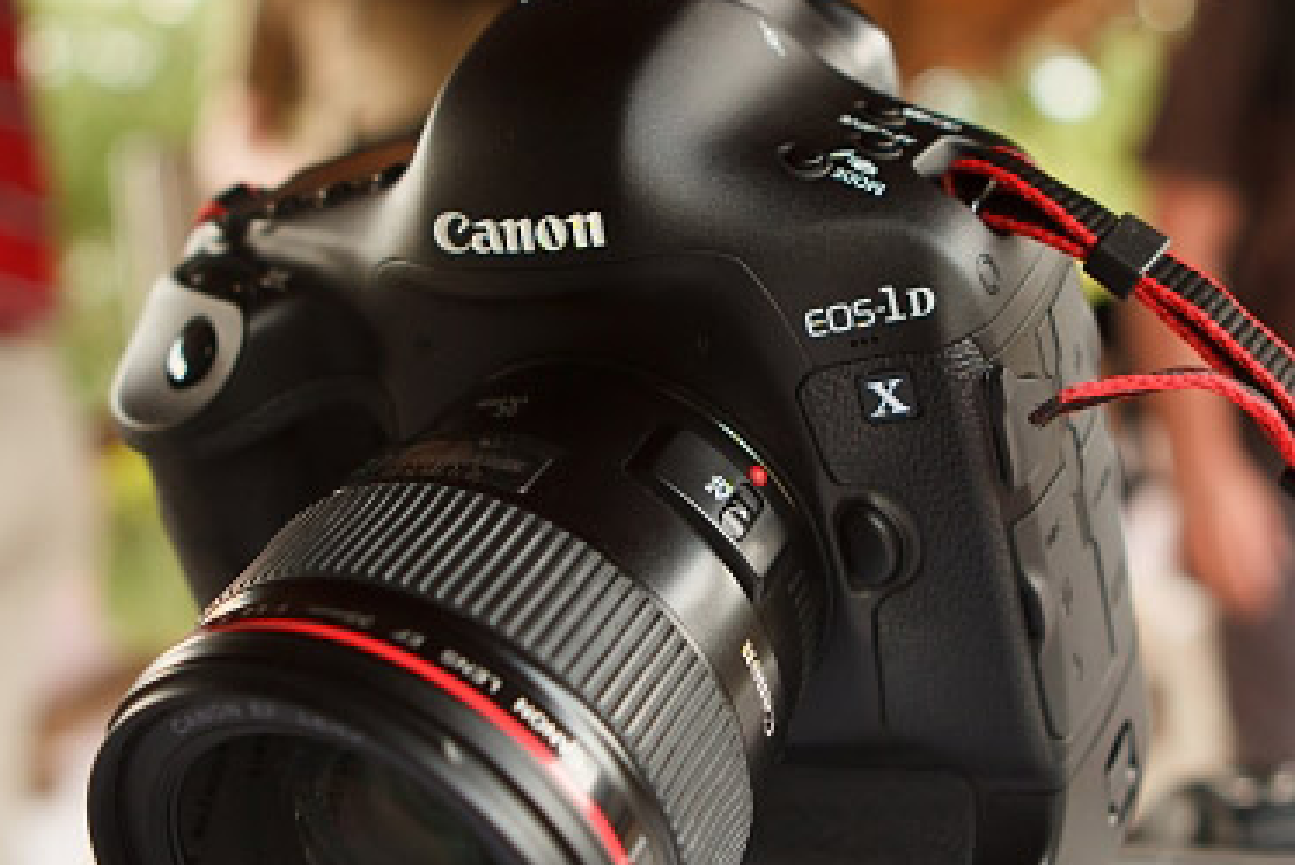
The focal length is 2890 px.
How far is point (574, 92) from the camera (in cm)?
42.4
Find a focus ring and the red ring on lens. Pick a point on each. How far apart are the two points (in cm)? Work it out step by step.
Focus ring: at (557, 637), depth ~ 38.0 cm
Red ring on lens: at (512, 734), depth ~ 36.2 cm
Difference in the image plane ~ 1.3 cm
Depth difference = 38.0 - 36.2 = 1.8 cm
Total distance = sqrt(difference in the image plane**2 + depth difference**2) = sqrt(1.3**2 + 1.8**2) = 2.2 cm
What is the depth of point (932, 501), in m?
0.426
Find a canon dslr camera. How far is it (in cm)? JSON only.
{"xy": [612, 564], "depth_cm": 39.5}
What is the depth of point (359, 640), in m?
0.369
